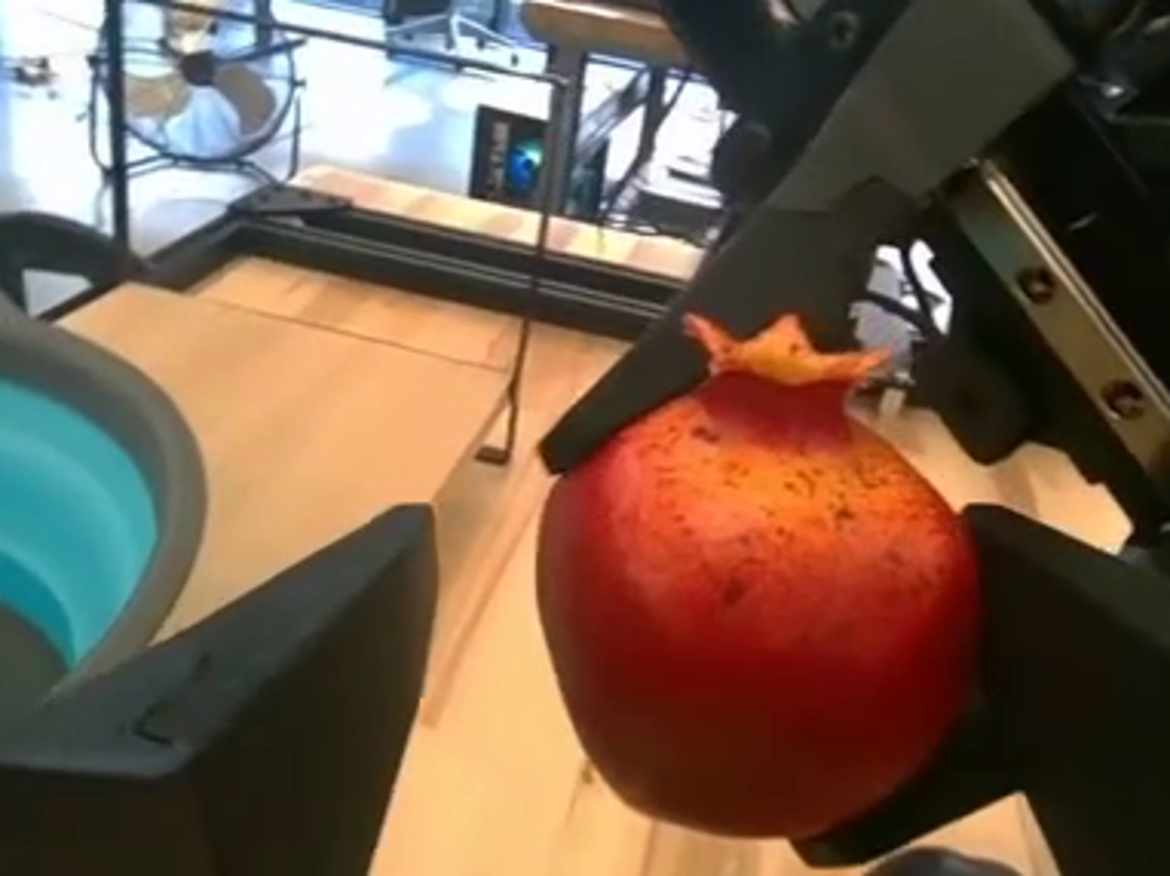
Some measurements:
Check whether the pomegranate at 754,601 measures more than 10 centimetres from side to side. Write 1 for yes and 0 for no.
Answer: 0
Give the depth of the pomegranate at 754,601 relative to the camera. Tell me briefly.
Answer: From the viewpoint of this photo, the pomegranate at 754,601 is 8.8 centimetres away.
